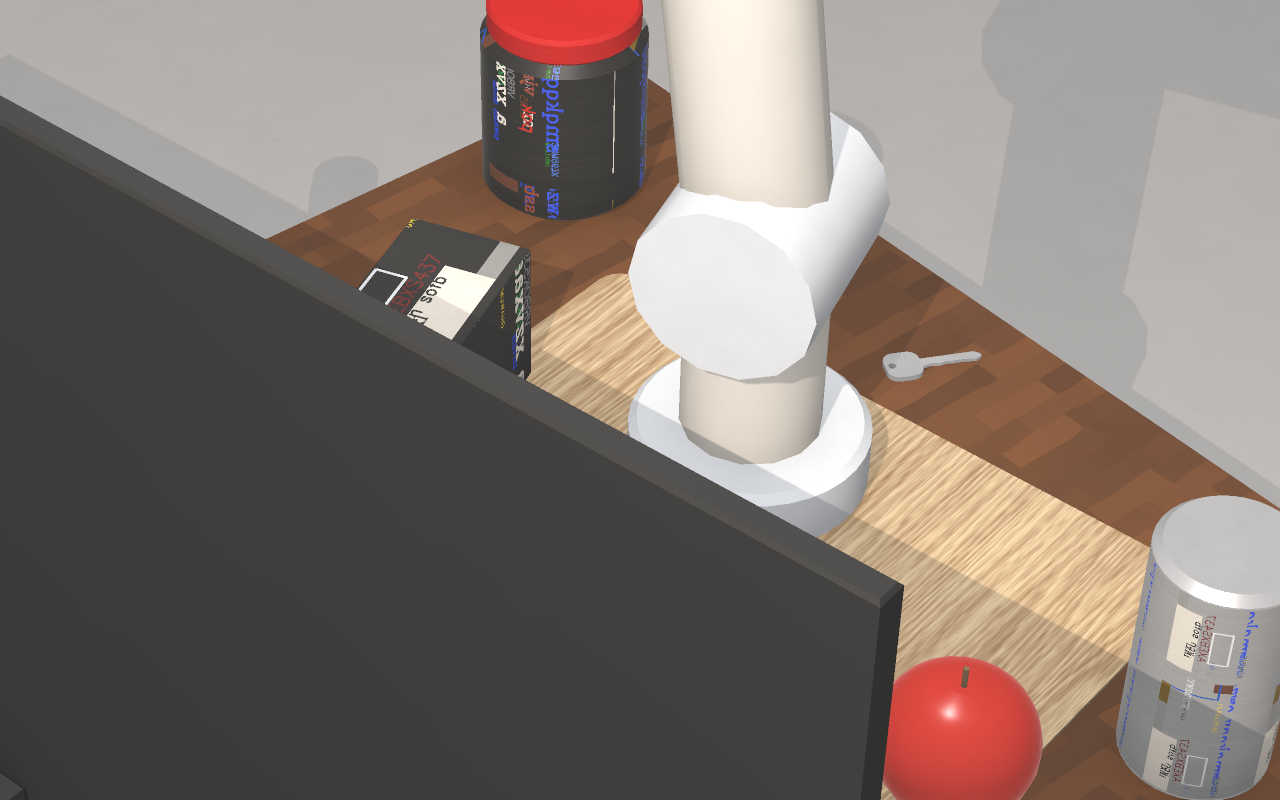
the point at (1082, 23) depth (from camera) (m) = 2.94
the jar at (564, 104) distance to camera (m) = 1.45
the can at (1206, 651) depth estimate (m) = 1.15
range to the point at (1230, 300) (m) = 2.60
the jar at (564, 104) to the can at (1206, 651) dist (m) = 0.48
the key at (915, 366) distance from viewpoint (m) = 1.42
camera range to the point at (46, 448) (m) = 0.72
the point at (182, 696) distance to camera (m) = 0.74
